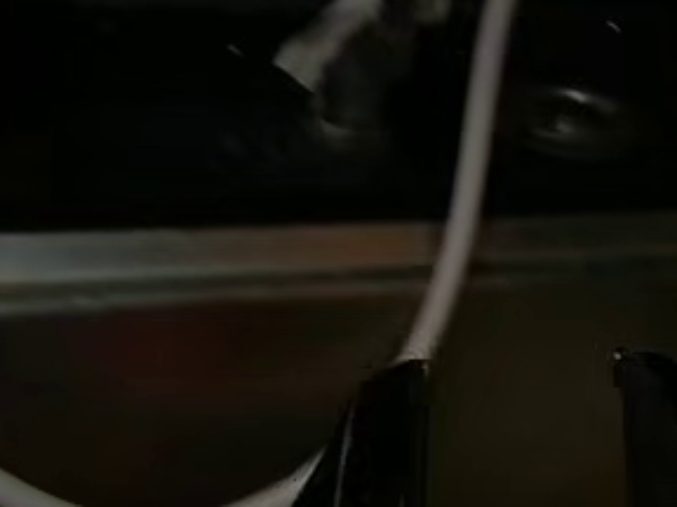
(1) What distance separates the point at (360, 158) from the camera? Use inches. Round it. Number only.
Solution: 16
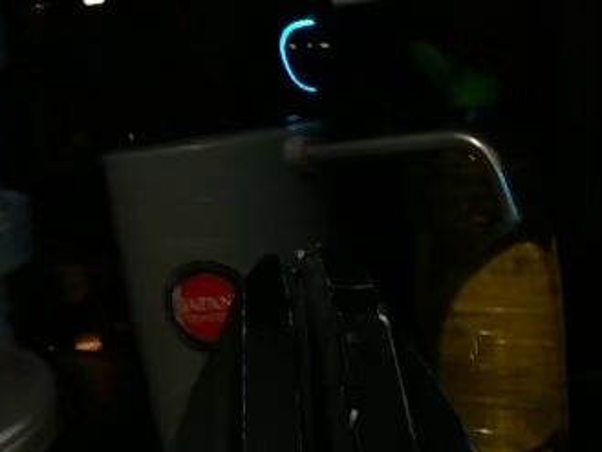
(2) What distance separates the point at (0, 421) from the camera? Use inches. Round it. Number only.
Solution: 14
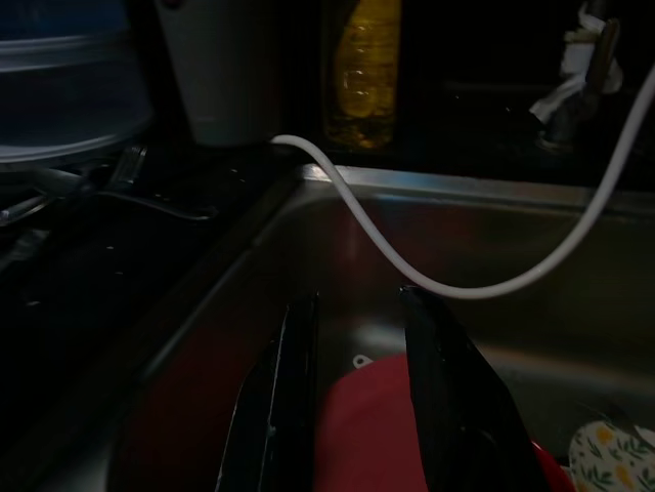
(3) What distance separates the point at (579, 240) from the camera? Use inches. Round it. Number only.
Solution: 14
